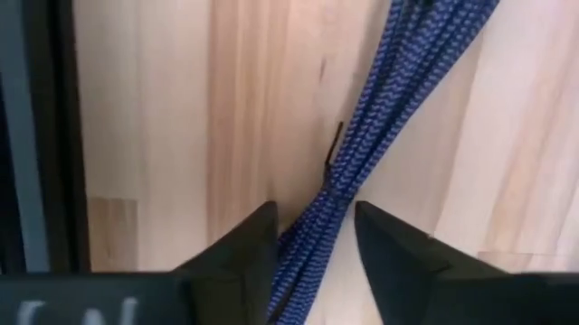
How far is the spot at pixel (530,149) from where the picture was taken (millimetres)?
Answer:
111
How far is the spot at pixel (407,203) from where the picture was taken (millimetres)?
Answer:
107
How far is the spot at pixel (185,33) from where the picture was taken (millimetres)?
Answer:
83
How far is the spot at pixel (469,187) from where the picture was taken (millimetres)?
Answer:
111
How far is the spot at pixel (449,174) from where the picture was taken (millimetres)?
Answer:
107
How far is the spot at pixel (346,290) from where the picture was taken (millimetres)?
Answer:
116
